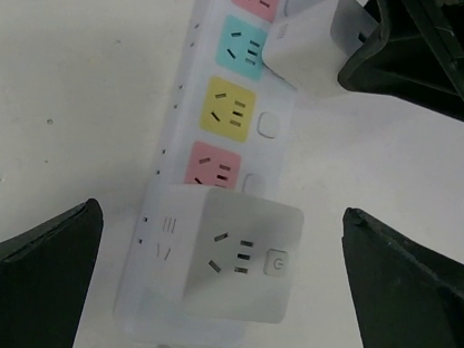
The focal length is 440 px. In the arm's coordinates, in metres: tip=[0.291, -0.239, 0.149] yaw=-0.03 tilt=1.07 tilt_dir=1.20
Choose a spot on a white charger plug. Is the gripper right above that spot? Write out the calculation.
White charger plug: pixel (310, 44)
Where the gripper would land: (114, 208)
Offset right in the image ≈ 0.074 m
Offset up in the image ≈ 0.088 m
Image right, in the arm's axes = (cos(yaw), sin(yaw)) = (cos(-0.03), sin(-0.03)) = (1.000, -0.030)
Image up, in the arm's axes = (-sin(yaw), cos(yaw)) = (0.030, 1.000)
Move = offset right × image right + offset up × image up = 0.074 × (1.000, -0.030) + 0.088 × (0.030, 1.000) = (0.077, 0.086) m
Target = tip + move = (0.291, -0.239) + (0.077, 0.086) = (0.368, -0.153) m
Distance to move = √(0.077² + 0.086²) = 0.115 m
Lined up (within 0.02 m)? 0.115 ≥ 0.02, so no
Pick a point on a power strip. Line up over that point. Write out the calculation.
Power strip: pixel (225, 129)
Where the gripper would land: (114, 208)
Offset right in the image ≈ 0.059 m
Offset up in the image ≈ 0.050 m
Image right, in the arm's axes = (cos(yaw), sin(yaw)) = (cos(-0.03), sin(-0.03)) = (1.000, -0.030)
Image up, in the arm's axes = (-sin(yaw), cos(yaw)) = (0.030, 1.000)
Move = offset right × image right + offset up × image up = 0.059 × (1.000, -0.030) + 0.050 × (0.030, 1.000) = (0.060, 0.048) m
Target = tip + move = (0.291, -0.239) + (0.060, 0.048) = (0.351, -0.191) m
Distance to move = √(0.060² + 0.048²) = 0.077 m
Lined up already (within 0.02 m)? 0.077 ≥ 0.02, so no
